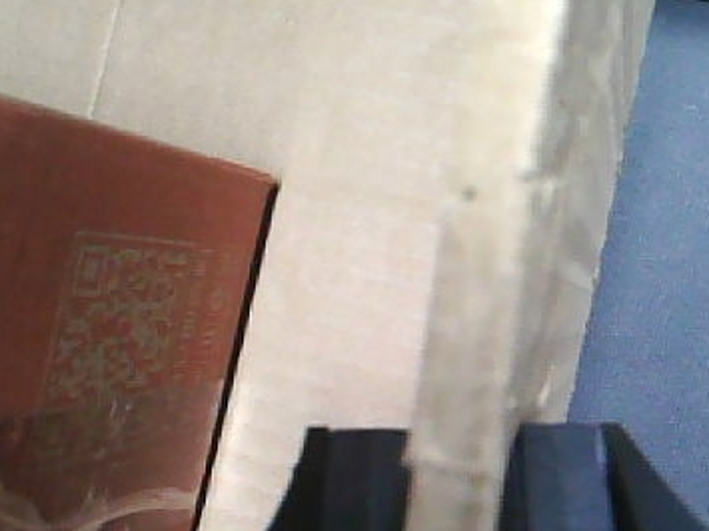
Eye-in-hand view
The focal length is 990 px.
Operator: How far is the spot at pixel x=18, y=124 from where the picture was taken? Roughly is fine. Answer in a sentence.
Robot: It's about 17 cm away.
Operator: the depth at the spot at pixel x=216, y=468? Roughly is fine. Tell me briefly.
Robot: About 28 cm from the camera.
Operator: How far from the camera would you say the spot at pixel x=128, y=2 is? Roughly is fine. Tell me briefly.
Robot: 30 cm.
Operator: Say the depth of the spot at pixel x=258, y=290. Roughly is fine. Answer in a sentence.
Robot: It's 27 cm away.
